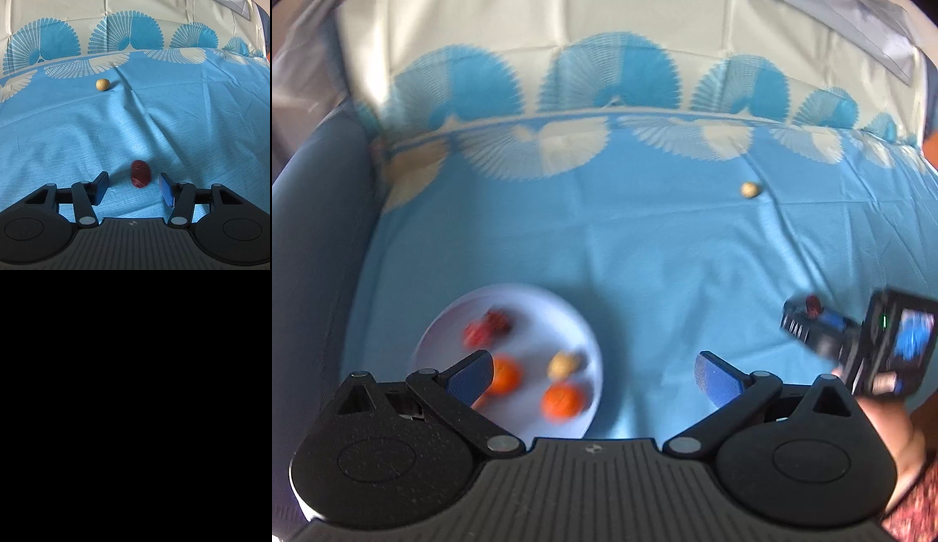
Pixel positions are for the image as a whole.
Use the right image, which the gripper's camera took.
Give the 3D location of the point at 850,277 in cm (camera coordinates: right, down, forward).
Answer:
(37.7, -0.2, 34.6)

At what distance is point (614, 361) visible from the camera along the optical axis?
0.300 meters

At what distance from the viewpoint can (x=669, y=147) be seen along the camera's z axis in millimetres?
483

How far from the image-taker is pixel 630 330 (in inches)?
12.52

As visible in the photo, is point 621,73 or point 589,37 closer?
point 589,37

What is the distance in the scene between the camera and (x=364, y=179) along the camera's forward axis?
38.2 centimetres

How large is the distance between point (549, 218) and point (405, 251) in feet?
0.689

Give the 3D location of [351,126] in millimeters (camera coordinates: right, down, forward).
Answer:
(-422, -260, 356)

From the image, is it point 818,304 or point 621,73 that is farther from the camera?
point 621,73

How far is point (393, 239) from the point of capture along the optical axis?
0.384 metres

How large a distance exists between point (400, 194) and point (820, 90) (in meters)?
0.926

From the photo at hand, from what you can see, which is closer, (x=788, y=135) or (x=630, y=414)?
(x=630, y=414)

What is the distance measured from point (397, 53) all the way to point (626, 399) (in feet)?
1.978

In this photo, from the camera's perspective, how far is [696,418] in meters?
0.267

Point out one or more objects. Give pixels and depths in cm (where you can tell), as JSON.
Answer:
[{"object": "dark blue armrest", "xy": [309, 258]}, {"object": "tan fruit", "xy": [564, 364], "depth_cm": 27.9}, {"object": "pale blue plate", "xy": [517, 308], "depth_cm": 32.0}, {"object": "date", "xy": [812, 303], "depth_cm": 30.4}]

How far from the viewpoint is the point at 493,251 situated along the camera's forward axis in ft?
1.232

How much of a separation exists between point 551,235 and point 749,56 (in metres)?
0.534

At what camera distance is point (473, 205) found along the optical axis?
41.8cm
